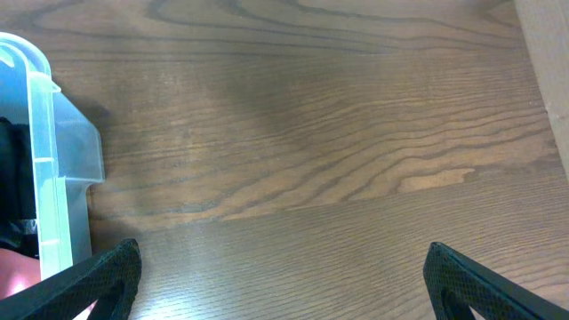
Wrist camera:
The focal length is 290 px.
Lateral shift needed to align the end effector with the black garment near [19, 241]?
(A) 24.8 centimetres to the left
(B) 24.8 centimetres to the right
A
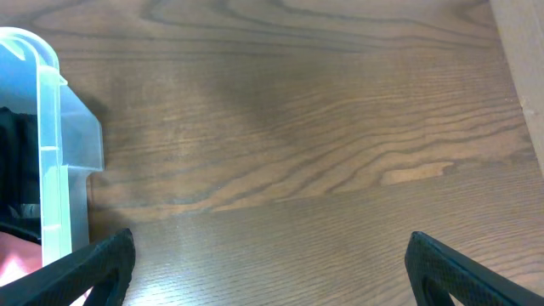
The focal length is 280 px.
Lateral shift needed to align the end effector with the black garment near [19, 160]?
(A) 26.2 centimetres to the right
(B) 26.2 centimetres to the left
B
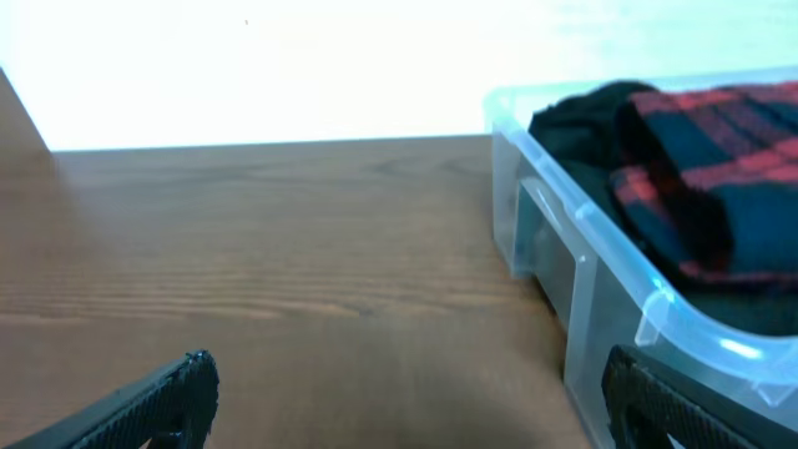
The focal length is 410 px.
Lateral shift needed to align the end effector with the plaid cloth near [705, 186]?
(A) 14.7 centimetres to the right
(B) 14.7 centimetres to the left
A
